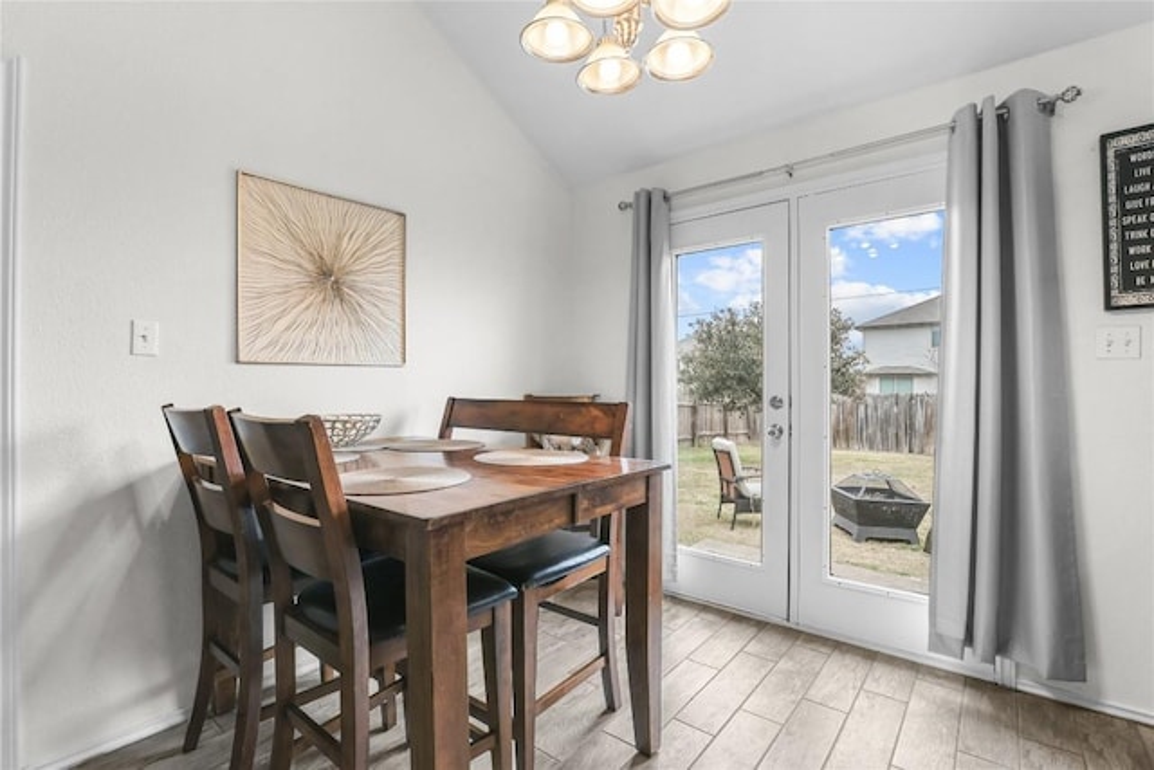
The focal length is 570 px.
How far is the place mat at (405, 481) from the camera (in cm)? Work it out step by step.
Opposite edges: (340, 483), (471, 477)
Actual span ≈ 31.4 cm
Span in the image = √((471 − 340)² + (483 − 477)²) = 131 px
Distance from the camera = focal length × actual span ÷ span in the image = 570 × 31.4 ÷ 131 = 136.6 cm
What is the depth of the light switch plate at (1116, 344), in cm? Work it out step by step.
Opposite edges: (1096, 342), (1141, 342)
Actual span ≈ 14.7 cm
Span in the image = 1141 − 1096 = 45 px
Distance from the camera = focal length × actual span ÷ span in the image = 570 × 14.7 ÷ 45 = 186.2 cm
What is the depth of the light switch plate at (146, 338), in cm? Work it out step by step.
Opposite edges: (145, 320), (145, 356)
Actual span ≈ 11.5 cm
Span in the image = 356 − 320 = 36 px
Distance from the camera = focal length × actual span ÷ span in the image = 570 × 11.5 ÷ 36 = 182.1 cm
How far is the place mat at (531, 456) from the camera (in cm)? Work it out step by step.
Opposite edges: (473, 458), (589, 457)
Actual span ≈ 35.8 cm
Span in the image = √((589 − 473)² + (458 − 457)²) = 116 px
Distance from the camera = focal length × actual span ÷ span in the image = 570 × 35.8 ÷ 116 = 175.9 cm
